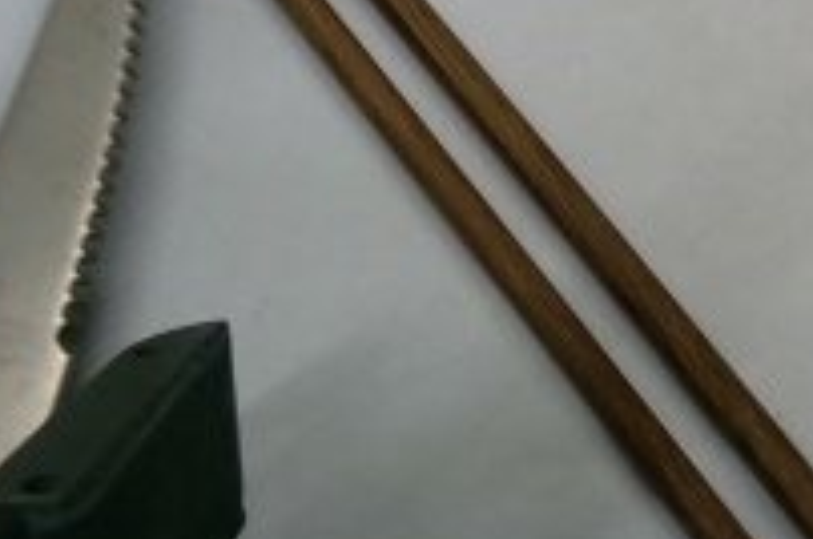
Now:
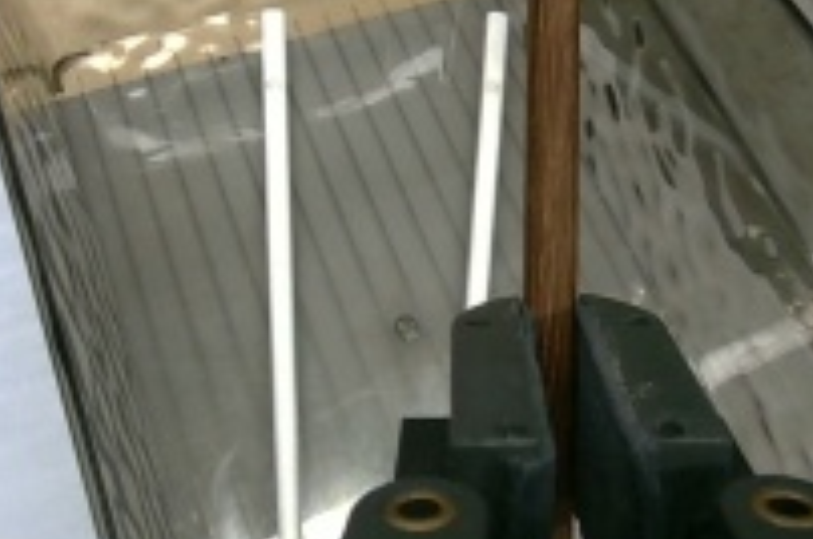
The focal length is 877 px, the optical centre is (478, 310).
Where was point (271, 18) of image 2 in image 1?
out of view
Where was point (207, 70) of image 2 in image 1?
out of view
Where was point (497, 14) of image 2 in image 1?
out of view
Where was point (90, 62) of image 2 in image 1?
out of view
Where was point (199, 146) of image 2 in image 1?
out of view
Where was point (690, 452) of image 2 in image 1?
on the gripper
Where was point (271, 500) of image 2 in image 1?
out of view
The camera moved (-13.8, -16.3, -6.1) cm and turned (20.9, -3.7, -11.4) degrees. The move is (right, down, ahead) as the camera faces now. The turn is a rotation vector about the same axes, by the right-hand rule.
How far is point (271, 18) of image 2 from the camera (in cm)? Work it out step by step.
Same point in image 1: out of view, so can't triangulate
Depth: about 28.3 cm
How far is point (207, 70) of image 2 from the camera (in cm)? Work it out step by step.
Same point in image 1: out of view, so can't triangulate
Depth: about 27.8 cm
